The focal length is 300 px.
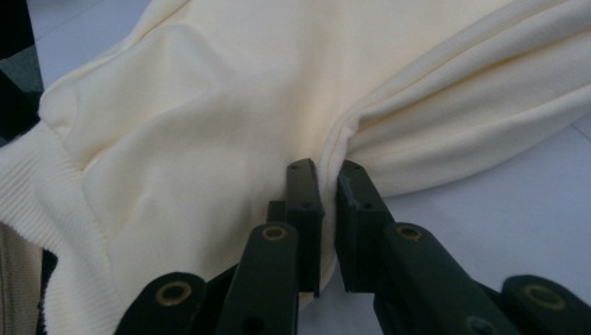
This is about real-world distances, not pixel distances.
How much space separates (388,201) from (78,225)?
12.5 cm

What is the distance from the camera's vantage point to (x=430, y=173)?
0.331ft

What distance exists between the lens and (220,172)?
0.105m

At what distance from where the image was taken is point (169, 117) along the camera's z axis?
117 mm

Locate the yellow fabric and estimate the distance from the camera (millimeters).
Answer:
[211, 140], 113 millimeters

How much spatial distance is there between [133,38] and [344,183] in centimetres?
16.0

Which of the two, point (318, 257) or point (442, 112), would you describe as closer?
point (318, 257)

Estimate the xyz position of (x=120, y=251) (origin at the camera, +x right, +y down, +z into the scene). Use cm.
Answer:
(-5.9, 2.9, 10.2)

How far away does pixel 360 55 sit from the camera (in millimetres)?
122

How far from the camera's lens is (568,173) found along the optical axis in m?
0.112

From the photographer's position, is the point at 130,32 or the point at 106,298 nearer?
the point at 106,298

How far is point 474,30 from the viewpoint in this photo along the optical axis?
9.7cm

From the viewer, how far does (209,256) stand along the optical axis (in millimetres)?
96

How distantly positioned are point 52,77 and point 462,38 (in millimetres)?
221

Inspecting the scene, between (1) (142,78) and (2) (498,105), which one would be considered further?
(1) (142,78)

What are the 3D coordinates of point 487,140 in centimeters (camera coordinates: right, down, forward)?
(6.1, -0.9, 9.6)

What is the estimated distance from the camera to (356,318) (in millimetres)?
111

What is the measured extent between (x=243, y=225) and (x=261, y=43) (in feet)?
0.269
